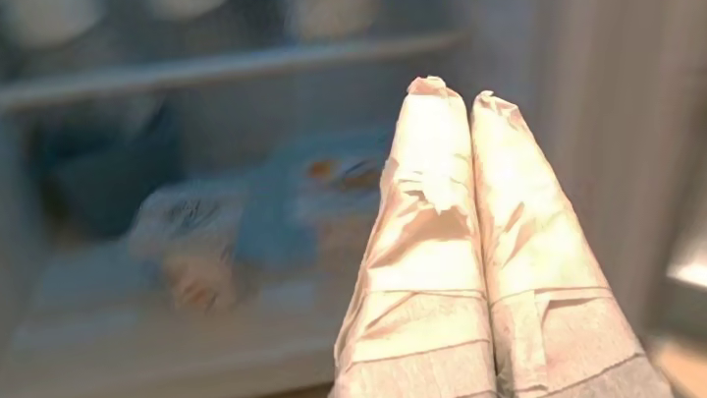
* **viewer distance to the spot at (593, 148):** 249 millimeters
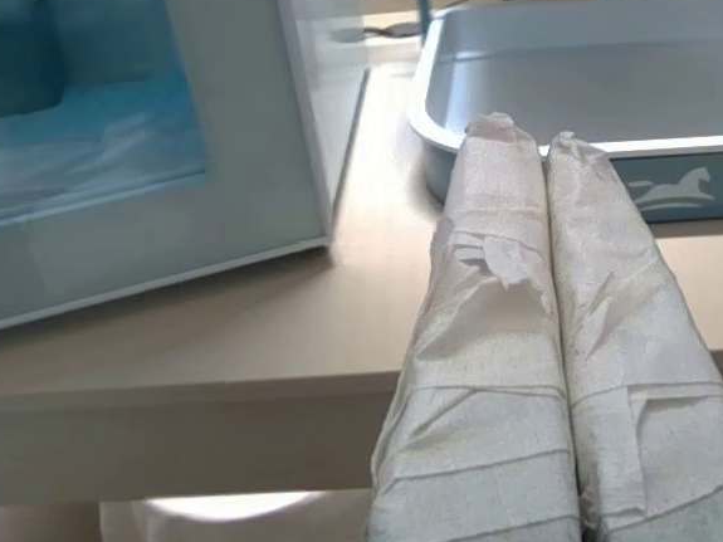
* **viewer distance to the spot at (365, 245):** 554 millimeters
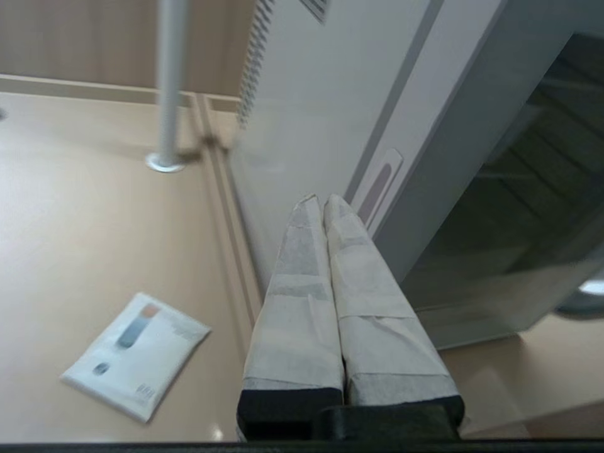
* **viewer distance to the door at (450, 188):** 290 millimeters
